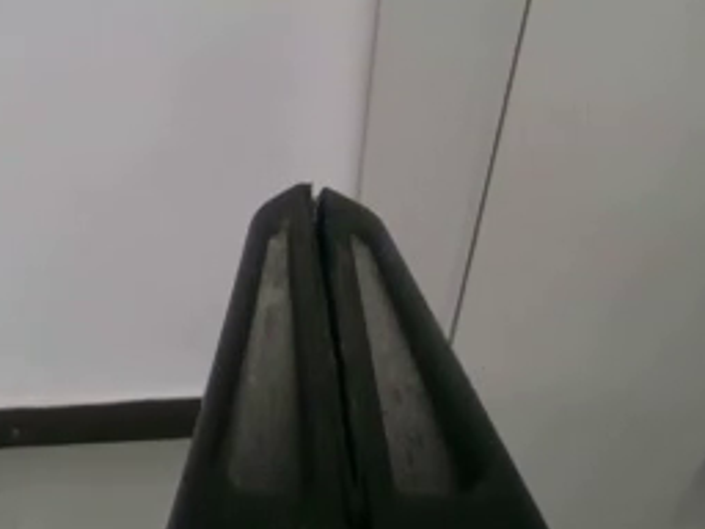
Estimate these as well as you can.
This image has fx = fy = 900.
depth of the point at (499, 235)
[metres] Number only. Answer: 0.620
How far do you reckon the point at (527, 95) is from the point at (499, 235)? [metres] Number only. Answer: 0.110
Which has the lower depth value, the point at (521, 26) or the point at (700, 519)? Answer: point at (521, 26)
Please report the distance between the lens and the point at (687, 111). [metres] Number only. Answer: 0.581
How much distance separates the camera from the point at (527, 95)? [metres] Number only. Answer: 0.545
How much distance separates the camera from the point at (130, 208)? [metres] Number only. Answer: 0.935
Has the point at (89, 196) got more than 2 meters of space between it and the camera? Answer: No.
